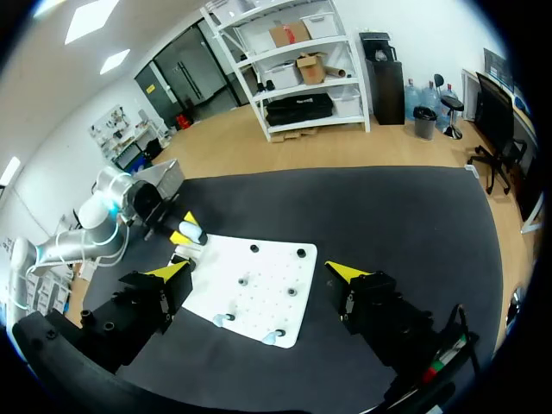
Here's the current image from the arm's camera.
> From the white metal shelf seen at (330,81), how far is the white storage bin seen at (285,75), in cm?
Approx. 41.9 cm
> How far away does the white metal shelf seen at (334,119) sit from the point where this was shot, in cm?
Approx. 166.2 cm
